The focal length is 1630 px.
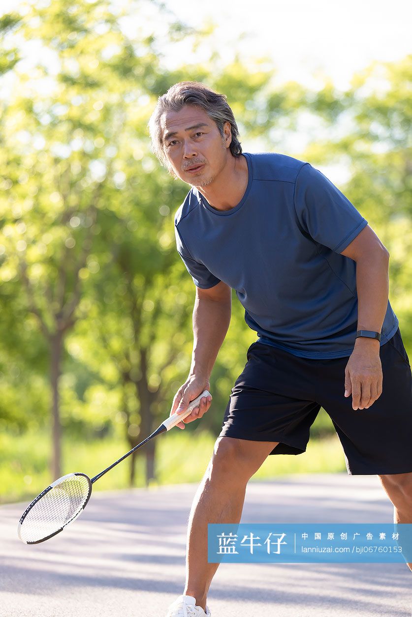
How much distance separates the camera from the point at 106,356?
31375 mm

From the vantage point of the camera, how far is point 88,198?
83.5 feet

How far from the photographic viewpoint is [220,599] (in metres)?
7.77

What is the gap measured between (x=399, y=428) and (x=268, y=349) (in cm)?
69

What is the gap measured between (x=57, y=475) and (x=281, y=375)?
1820 centimetres

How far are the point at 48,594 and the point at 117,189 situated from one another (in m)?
18.7

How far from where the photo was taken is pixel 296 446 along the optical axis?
629 cm

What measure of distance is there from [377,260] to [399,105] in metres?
25.6

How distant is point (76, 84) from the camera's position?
71.1ft

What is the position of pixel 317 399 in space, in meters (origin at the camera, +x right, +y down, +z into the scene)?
(0.42, 0.35, 6.17)

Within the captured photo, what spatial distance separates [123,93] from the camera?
77.3 ft

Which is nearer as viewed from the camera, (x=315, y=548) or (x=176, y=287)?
(x=315, y=548)

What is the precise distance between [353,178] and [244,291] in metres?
25.8

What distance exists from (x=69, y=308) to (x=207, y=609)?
19.5m

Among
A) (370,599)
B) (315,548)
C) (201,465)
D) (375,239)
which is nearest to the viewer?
(375,239)

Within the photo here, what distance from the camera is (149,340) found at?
31094mm

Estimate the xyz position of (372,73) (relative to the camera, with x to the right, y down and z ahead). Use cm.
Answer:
(318, -448, 3112)

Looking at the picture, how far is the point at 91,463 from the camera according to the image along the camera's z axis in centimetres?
3862

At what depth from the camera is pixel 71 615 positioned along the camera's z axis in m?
7.15

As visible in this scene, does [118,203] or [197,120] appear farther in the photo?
[118,203]

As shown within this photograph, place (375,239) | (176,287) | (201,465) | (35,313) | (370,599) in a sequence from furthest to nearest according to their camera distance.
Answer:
(201,465)
(176,287)
(35,313)
(370,599)
(375,239)

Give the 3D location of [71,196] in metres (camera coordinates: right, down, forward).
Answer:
(-2.05, -1.71, 24.94)

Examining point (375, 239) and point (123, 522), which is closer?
point (375, 239)
